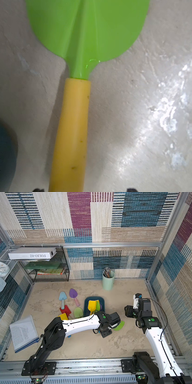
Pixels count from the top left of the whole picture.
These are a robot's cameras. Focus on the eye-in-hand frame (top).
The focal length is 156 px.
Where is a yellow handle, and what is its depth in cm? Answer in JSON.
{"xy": [70, 153], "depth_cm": 9.5}
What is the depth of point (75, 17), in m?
0.093
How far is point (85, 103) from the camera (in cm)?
9.7
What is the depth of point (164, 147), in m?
0.116
